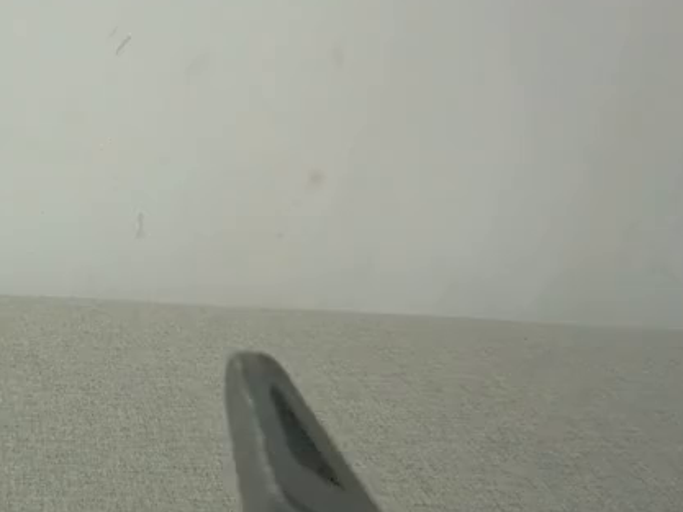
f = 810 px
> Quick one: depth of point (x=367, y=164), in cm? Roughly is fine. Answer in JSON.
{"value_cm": 63}
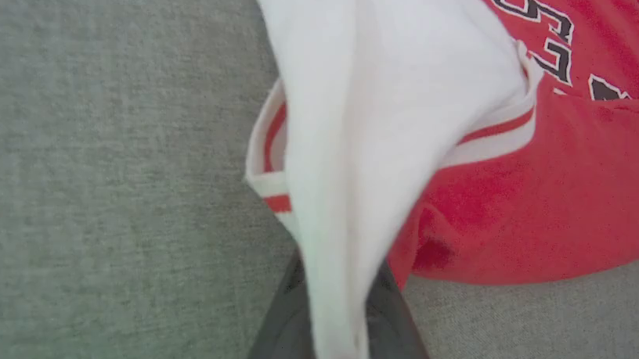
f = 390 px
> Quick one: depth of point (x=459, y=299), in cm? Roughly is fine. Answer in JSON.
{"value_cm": 14}
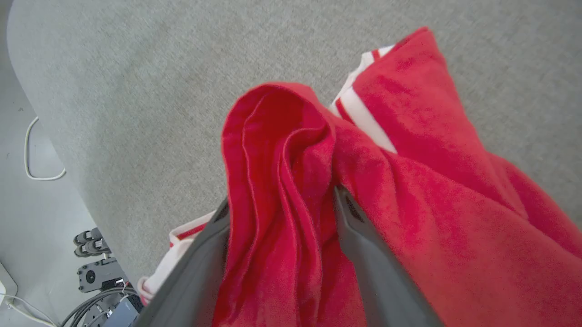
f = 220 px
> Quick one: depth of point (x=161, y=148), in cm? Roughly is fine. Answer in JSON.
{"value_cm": 16}
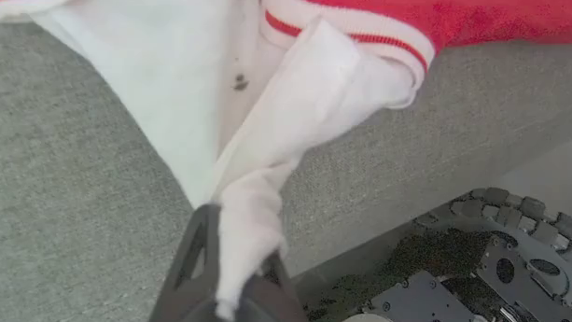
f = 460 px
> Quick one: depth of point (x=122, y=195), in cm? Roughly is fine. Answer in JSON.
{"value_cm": 13}
